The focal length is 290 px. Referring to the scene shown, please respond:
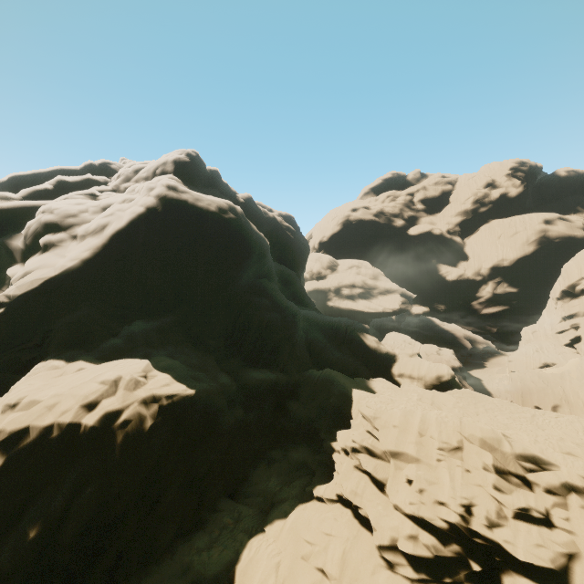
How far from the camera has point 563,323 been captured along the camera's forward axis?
58.2 meters

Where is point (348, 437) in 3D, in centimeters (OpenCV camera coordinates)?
(291, 755, 1515)

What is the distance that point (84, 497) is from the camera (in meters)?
10.9

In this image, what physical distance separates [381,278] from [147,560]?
75974mm

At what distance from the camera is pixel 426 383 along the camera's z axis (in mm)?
33062

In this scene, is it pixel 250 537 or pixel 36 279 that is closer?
pixel 250 537

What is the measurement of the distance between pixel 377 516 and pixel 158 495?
929 cm

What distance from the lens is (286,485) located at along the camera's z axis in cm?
1520

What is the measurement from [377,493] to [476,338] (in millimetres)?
75292

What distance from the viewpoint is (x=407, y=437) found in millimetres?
14273

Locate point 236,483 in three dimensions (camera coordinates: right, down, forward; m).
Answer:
(-3.09, 10.69, 16.33)

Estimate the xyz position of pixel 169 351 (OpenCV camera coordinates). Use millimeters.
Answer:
(-8308, 4046, 19766)

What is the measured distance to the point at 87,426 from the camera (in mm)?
12281

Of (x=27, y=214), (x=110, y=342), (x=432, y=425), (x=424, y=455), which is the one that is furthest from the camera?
(x=27, y=214)

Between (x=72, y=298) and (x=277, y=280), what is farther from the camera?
(x=277, y=280)

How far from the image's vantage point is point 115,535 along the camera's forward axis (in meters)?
11.2

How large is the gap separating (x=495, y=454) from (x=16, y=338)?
86.1 ft

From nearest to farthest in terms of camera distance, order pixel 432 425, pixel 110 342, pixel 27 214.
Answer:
pixel 432 425, pixel 110 342, pixel 27 214

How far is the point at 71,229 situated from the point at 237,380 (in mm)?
19811

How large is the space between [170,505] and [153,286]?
55.7 feet

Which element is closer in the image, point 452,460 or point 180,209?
point 452,460

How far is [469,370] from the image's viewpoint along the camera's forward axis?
6247cm

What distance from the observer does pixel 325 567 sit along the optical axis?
10.6 metres
